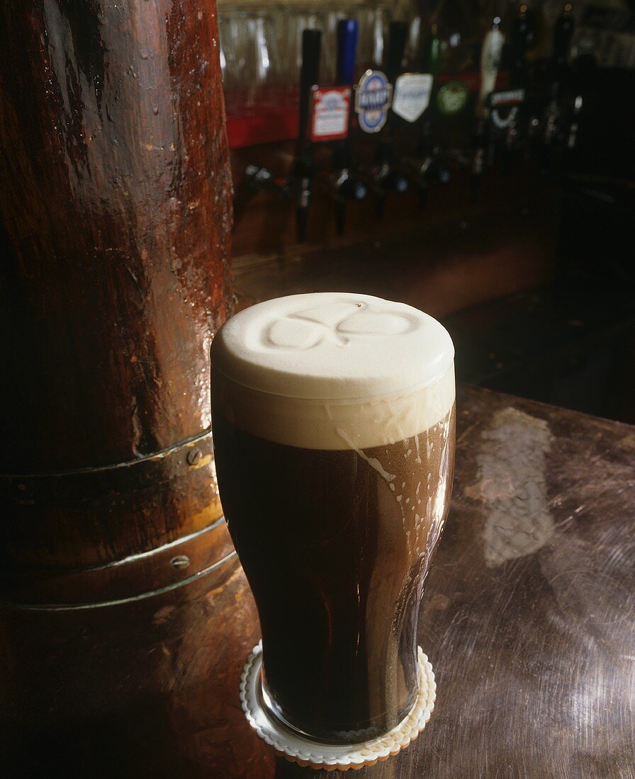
- In the real world, how wide is the white paper doily, in cm?
- It measures about 8.0 centimeters.
- The creamy white foam head — real length, in cm?
- around 10.1 centimeters
- Please report the distance between the lens and the white paper doily. (Unit: cm)
- Depth: 48.8 centimeters.
- What is the true 3D distance from the white paper doily at (334, 751) to the creamy white foam head at (334, 370), in cm?
- Close to 18.0 centimeters.
